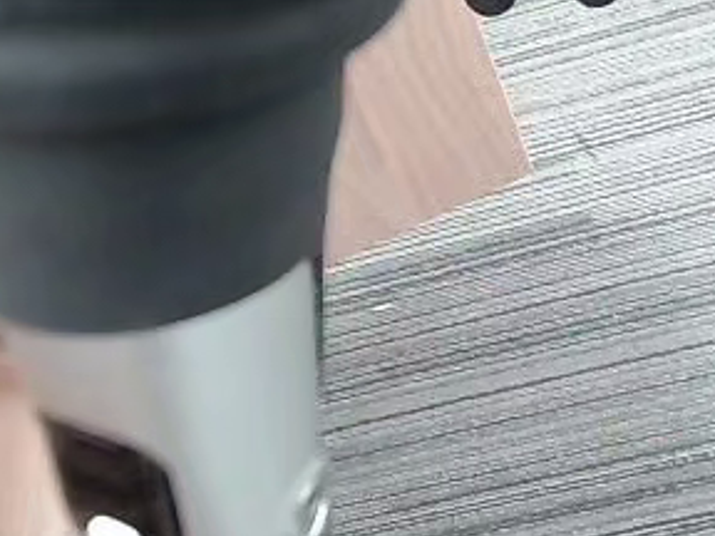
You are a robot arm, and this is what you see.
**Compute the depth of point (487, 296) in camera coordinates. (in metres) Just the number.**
0.596

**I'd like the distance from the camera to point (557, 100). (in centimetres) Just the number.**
64.4

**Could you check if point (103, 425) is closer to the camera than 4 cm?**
No.

